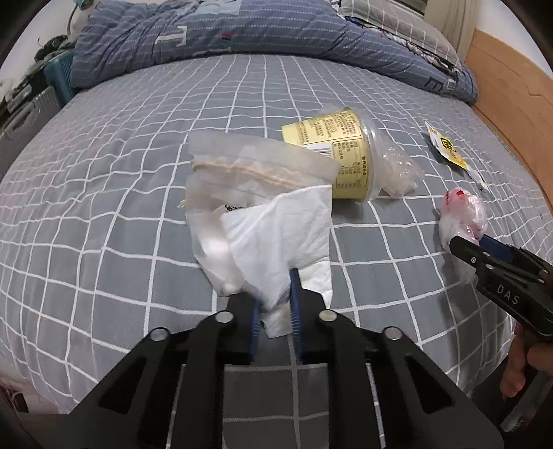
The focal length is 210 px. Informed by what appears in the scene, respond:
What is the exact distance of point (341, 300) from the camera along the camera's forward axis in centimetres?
13.8

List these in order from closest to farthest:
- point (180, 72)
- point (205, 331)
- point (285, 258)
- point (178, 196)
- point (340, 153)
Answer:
point (205, 331) → point (285, 258) → point (340, 153) → point (178, 196) → point (180, 72)

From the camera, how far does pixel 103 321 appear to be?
0.10 m

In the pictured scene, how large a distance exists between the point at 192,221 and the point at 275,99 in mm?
294

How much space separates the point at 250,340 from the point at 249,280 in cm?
3.5

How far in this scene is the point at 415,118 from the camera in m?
0.37

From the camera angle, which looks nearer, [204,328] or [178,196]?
[204,328]

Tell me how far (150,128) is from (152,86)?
28.3 centimetres

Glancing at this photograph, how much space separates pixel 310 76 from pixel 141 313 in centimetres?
58.2

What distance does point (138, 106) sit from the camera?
314 mm

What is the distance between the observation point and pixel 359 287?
0.473 ft

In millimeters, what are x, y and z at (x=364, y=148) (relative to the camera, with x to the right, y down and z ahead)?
(62, -54, 130)

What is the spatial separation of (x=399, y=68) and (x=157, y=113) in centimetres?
87.2

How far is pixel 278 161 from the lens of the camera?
0.403ft

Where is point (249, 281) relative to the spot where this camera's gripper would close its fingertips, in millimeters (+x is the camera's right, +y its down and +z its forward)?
(-11, -9, -31)

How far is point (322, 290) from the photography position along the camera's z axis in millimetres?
131

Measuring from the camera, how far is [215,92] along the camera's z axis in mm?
337

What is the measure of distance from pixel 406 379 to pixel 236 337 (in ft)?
0.20

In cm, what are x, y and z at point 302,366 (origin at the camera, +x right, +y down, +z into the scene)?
(1.7, 8.6, 11.0)

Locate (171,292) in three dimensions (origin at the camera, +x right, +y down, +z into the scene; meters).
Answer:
(-0.072, 0.046, 0.131)

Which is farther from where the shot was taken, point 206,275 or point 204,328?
point 206,275

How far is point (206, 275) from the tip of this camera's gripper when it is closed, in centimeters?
5.1

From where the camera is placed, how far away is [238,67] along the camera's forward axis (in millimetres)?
468

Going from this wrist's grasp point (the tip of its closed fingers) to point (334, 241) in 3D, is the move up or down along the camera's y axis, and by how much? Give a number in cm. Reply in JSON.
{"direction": "up", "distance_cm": 2.3}

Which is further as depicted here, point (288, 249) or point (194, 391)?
point (288, 249)

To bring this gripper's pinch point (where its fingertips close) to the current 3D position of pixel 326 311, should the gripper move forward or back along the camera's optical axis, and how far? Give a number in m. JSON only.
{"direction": "back", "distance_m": 0.051}

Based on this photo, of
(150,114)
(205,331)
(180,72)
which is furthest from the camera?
(180,72)
